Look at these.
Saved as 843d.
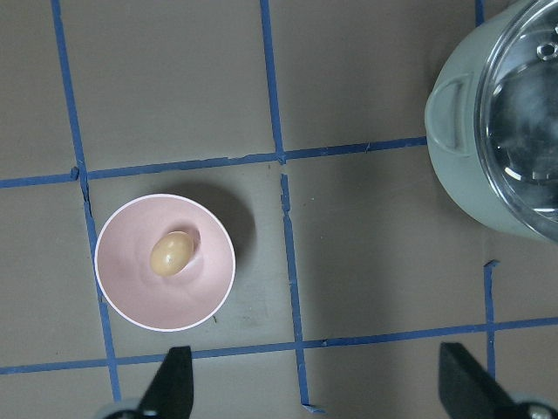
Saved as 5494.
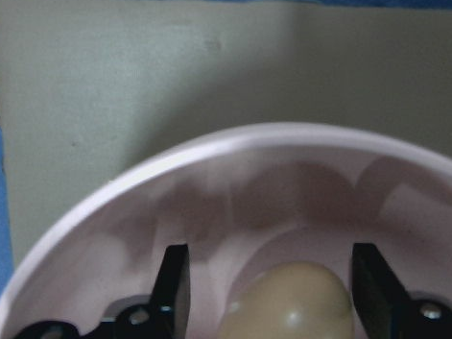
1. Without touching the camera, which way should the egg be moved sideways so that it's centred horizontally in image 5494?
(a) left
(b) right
(a)
